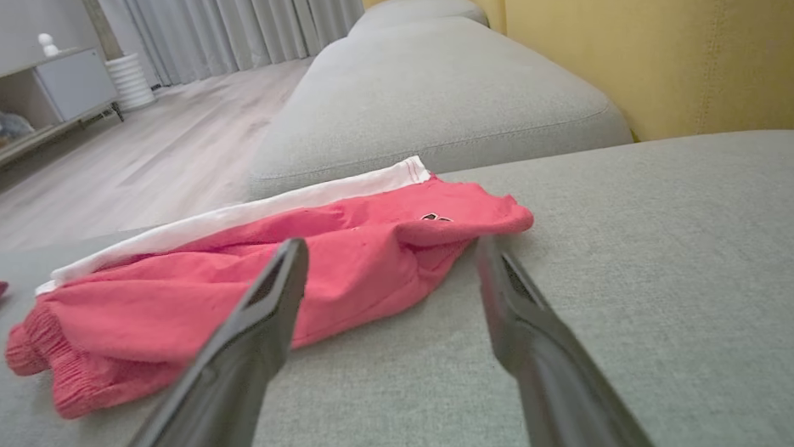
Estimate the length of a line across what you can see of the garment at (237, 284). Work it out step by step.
True size ≈ 30.5 cm
Opposite edges: (6, 357), (512, 198)
Apparent size = √((512 - 6)² + (357 - 198)²) = 530 px
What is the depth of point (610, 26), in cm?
61.9
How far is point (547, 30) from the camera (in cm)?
94.3
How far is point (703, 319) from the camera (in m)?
0.194
